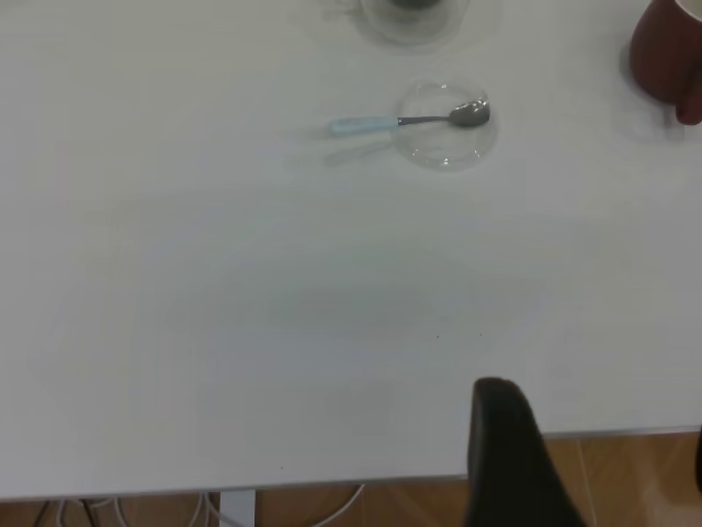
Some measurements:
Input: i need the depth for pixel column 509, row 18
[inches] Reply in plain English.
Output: It's about 24.0 in away.
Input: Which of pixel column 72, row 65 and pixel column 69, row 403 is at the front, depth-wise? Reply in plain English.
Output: The nearer one is pixel column 69, row 403.
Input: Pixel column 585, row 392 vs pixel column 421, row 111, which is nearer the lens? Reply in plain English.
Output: The nearer one is pixel column 585, row 392.
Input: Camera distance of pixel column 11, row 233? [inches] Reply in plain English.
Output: 20.5 in or so.
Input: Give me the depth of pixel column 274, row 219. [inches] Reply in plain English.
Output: 20.7 in.
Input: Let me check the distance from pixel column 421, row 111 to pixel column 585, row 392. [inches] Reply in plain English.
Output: My estimate is 10.3 in.
